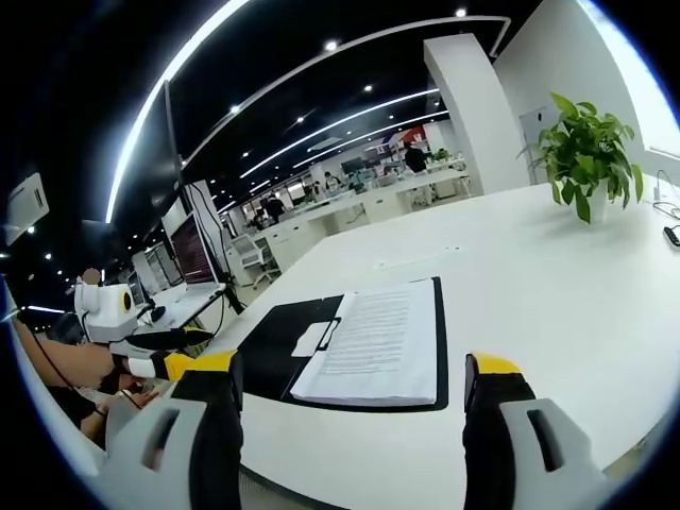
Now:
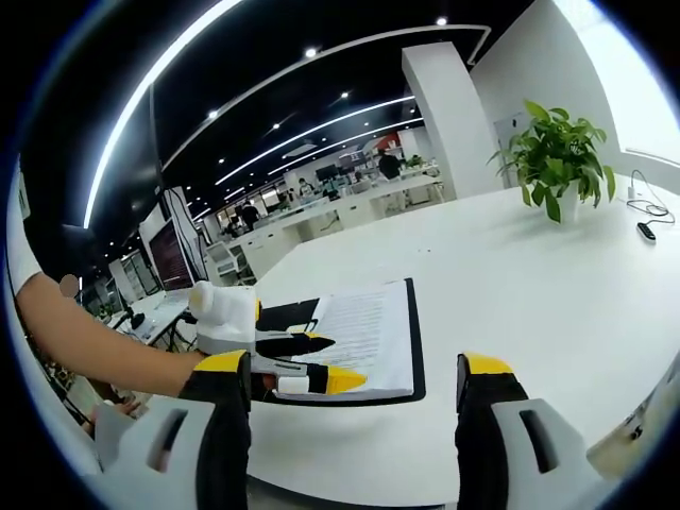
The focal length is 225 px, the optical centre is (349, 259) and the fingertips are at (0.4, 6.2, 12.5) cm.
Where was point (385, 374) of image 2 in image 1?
[408, 380]
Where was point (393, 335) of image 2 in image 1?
[418, 338]
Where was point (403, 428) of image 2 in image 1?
[423, 438]
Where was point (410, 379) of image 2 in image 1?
[433, 387]
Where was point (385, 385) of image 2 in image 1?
[407, 392]
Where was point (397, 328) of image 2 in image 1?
[423, 331]
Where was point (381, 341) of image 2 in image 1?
[406, 344]
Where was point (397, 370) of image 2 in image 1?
[421, 376]
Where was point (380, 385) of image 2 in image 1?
[403, 391]
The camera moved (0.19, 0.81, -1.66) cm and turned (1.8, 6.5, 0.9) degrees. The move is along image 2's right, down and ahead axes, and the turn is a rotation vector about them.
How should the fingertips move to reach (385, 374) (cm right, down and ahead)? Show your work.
In image 1: (408, 380)
Lens distortion: too large to triangulate
Estimated depth ≈ 27.3 cm
Right of the camera ≈ 4.9 cm
Down from the camera ≈ 15.5 cm
Offset = (right, down, depth) - fingertips = (4.9, 15.5, 27.3) - (0.4, 6.2, 12.5) = (4.5, 9.3, 14.8) cm
Between the fingers? no
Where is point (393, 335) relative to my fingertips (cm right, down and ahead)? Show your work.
In image 1: (418, 338)
Lens distortion: small
Without the rotation = (418, 338) rotated by (-1.8, -6.5, -0.9) degrees = (393, 343)
Parallax in y = 343 - 335 = 8 px, too small to triangulate
Estimated depth ≈ 34.7 cm
Right of the camera ≈ 7.3 cm
Down from the camera ≈ 12.3 cm
Offset = (right, down, depth) - fingertips = (7.3, 12.3, 34.7) - (0.4, 6.2, 12.5) = (6.9, 6.1, 22.2) cm
Between the fingers? no
